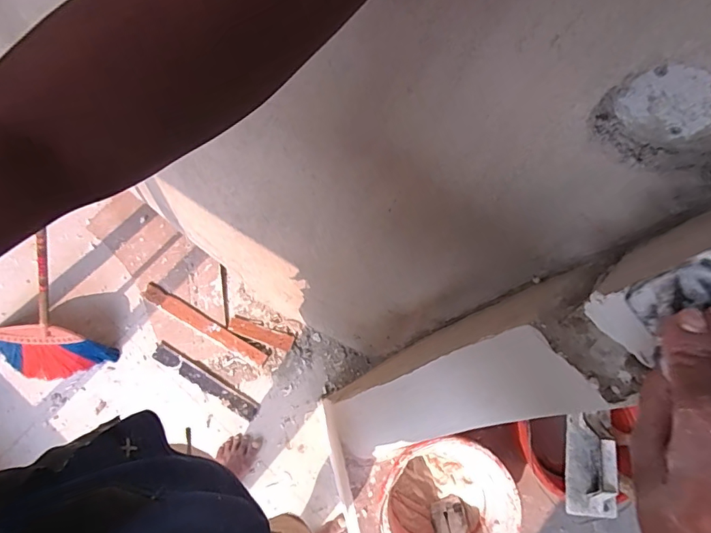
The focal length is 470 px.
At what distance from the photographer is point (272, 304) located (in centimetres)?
137.6

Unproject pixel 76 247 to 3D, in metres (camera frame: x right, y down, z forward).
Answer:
(-0.853, -0.059, 1.391)

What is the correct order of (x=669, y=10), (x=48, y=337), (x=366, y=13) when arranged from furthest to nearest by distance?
(x=48, y=337)
(x=366, y=13)
(x=669, y=10)

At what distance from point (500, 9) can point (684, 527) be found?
0.28m

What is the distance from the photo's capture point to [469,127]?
0.39 m

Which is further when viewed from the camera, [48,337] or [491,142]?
[48,337]

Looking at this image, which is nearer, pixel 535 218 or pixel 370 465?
pixel 535 218

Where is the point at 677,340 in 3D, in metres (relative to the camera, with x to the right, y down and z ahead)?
(0.148, 0.035, 0.224)

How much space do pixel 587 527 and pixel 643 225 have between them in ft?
3.31

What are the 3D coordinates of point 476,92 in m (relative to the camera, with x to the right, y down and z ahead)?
(0.087, -0.126, 0.354)

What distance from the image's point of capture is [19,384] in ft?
4.11

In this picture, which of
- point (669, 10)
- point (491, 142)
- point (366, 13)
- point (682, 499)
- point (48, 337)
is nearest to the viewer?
point (682, 499)

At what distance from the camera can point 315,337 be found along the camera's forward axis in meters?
1.40

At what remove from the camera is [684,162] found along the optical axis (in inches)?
12.97

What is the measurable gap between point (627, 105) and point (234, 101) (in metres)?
0.26

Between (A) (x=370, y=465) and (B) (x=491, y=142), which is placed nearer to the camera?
(B) (x=491, y=142)

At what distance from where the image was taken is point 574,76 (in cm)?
30.4

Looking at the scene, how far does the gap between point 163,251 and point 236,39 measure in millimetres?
1321

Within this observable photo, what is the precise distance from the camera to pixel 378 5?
0.32 metres

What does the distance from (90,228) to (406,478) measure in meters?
1.16

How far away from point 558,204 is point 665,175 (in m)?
0.09

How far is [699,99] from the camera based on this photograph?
0.30 metres

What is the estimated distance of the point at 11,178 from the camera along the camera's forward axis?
20.5 cm
